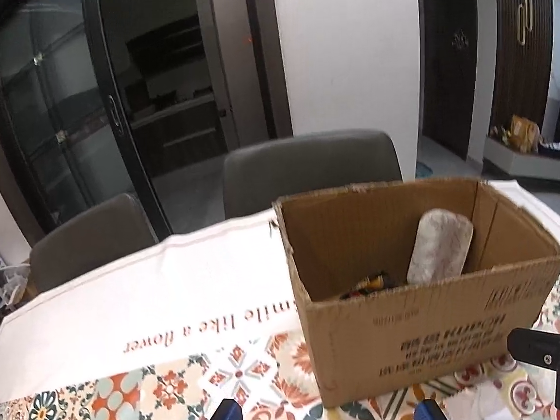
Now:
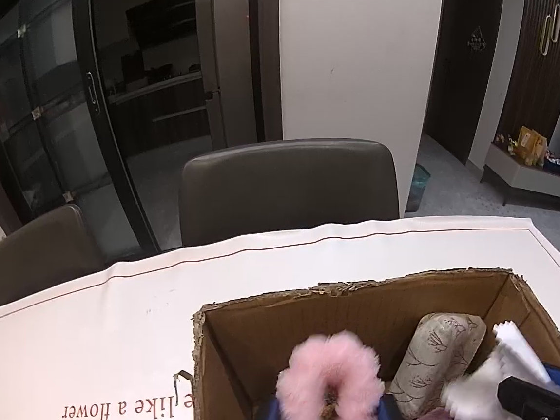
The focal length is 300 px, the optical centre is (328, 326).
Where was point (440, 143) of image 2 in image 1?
[440, 143]
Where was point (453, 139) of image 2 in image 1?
[452, 138]
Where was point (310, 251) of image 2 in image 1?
hidden
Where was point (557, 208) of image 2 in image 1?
[558, 191]
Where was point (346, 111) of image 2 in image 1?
[349, 117]
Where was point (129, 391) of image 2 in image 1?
[191, 318]
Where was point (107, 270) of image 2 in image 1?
[162, 243]
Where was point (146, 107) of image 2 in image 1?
[156, 133]
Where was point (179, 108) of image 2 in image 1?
[188, 132]
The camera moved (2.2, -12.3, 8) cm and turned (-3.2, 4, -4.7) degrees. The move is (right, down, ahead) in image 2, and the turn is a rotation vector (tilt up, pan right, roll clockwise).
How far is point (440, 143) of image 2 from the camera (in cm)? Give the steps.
Match in image 1: (440, 143)
Lens distortion: too large to triangulate
Depth by eye ≈ 255.9 cm
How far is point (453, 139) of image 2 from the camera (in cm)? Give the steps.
Match in image 1: (452, 138)
Lens distortion: too large to triangulate
Depth by eye ≈ 232.2 cm
